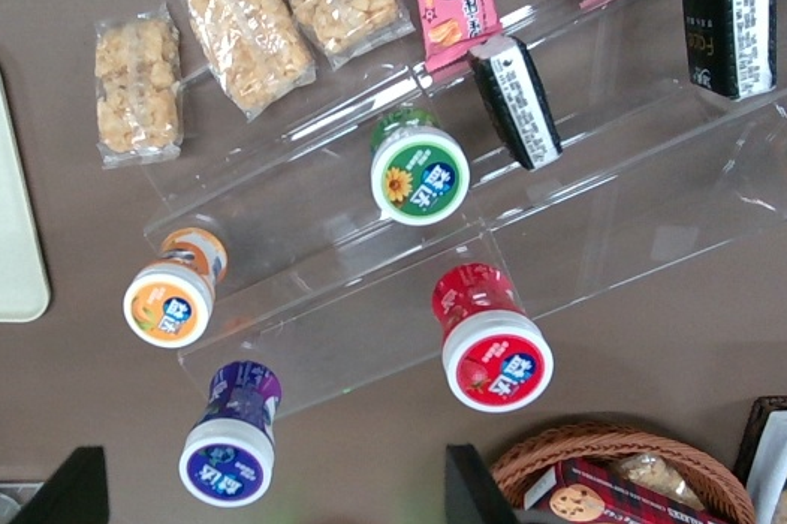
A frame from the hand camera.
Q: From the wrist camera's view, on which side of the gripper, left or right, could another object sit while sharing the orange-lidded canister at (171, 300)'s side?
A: left
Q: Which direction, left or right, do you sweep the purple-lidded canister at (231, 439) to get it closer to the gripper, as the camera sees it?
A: right
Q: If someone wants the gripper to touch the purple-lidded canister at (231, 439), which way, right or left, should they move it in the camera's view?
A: left
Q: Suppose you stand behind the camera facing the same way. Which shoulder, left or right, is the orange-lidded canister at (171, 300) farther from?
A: right
